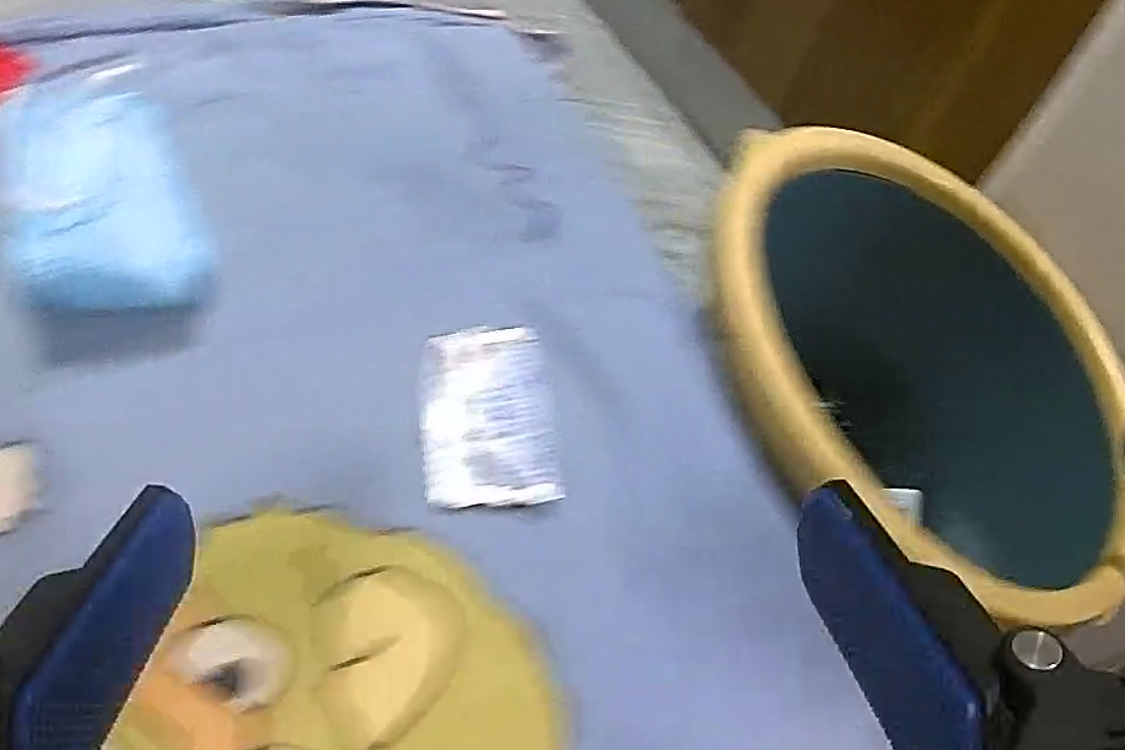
To bring the blue cartoon-print cloth at pixel [323, 248] to the middle of the view, should the image content be dragged left or right? right
In a left-to-right scan of the image, is the blue cartoon-print cloth at pixel [323, 248] met before or after the midpoint? before
